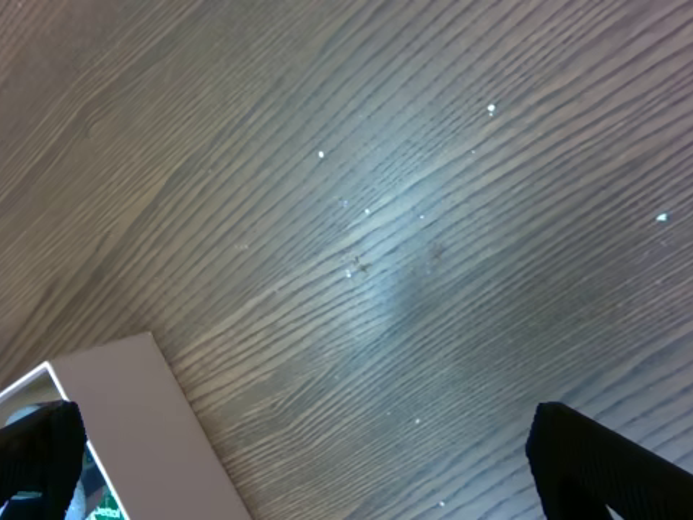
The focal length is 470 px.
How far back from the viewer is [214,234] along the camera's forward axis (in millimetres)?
355

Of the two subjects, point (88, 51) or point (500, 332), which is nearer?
point (500, 332)

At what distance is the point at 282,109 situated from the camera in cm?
34.0

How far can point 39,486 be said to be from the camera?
7.8 centimetres

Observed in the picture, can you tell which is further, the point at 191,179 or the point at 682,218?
the point at 191,179

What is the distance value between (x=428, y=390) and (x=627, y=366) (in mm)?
119

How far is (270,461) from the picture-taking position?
0.350 meters

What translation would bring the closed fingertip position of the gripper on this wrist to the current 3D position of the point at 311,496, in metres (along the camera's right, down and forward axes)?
(-0.017, 0.140, 0.250)

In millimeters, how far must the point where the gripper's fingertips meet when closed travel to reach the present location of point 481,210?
249

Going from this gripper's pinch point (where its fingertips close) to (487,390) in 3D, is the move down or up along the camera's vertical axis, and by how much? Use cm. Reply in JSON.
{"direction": "down", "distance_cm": 5.1}

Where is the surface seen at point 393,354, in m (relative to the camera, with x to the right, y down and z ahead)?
(0.031, 0.065, 0.329)

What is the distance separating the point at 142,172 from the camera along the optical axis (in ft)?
1.203

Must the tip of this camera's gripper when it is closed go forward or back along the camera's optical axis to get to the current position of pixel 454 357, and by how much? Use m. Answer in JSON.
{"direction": "forward", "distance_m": 0.226}

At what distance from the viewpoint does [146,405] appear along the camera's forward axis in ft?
1.043

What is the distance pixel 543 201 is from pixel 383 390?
16.2cm

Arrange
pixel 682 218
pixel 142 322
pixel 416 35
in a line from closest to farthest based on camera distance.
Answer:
pixel 682 218 → pixel 416 35 → pixel 142 322

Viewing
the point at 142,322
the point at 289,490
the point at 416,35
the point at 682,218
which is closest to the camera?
the point at 682,218

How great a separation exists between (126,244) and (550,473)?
36.1 centimetres

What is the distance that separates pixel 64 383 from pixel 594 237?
335mm

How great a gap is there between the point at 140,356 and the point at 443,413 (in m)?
0.224

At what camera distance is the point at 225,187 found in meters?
0.351

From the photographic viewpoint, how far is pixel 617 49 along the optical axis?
295mm

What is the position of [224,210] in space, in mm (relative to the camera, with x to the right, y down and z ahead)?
(-94, -38, 352)

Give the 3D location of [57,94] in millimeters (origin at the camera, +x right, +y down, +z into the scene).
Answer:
(-253, -145, 383)

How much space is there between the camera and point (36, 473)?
77mm

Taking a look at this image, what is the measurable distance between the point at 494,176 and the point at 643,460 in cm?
25.9

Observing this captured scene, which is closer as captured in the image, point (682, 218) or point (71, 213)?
point (682, 218)
